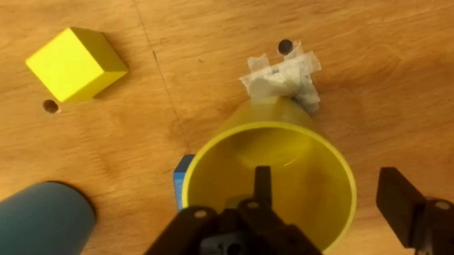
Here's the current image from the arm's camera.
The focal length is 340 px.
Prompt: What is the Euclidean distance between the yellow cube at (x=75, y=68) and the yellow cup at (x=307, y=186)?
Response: 146 mm

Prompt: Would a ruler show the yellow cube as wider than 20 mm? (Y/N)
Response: Y

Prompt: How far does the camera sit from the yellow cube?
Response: 183 mm

